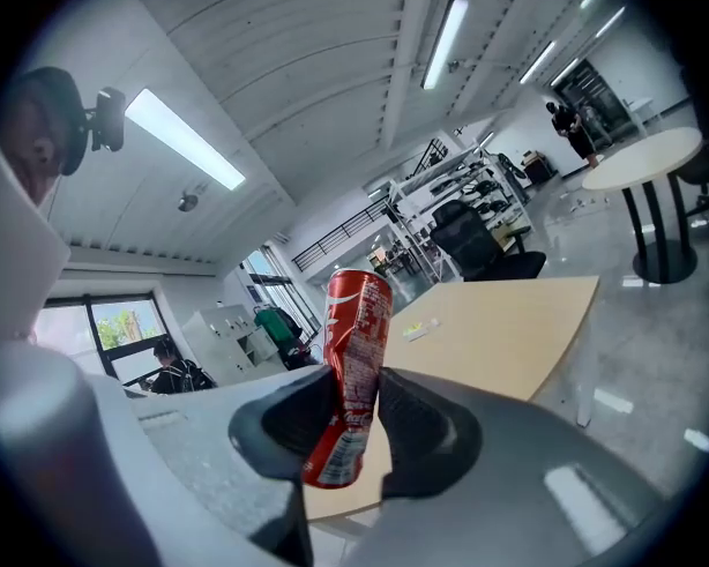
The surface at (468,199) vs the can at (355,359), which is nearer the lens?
can at (355,359)
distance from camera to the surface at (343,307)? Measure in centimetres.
10.9
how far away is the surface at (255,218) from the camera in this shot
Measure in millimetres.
2432
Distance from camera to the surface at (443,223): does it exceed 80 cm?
yes
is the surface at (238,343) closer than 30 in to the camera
no
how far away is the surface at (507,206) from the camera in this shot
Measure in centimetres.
217.2
